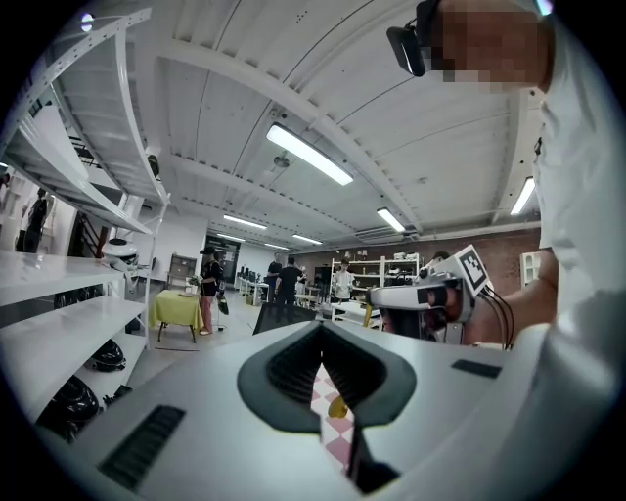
1. From this vantage point, how far off is the surface at (356,189)? Tell me briefly.
Estimated at 8.7 ft.
2. Could you figure out which of the surface at (426,227) and the surface at (239,161) is farther away? Answer in a sentence.
It would be the surface at (426,227).
3. What's the as-the-crow-flies distance from the surface at (356,189) to the surface at (239,161)? Tell me briefly.
Best guess: 7.1 ft.
4. Give me the depth of the surface at (425,253). Tell me briefly.
Somewhere near 11.5 ft.
5. How far from the camera would you say the surface at (367,219) is? Answer in a sentence.
It's about 12.8 ft away.
6. Tell me whether the surface at (445,275) is closer to the camera than the surface at (393,210). Yes or no?
yes
7. Taking depth into account, what's the distance between the surface at (367,219) and the surface at (393,210)? Tell me briefly.
~2.7 ft
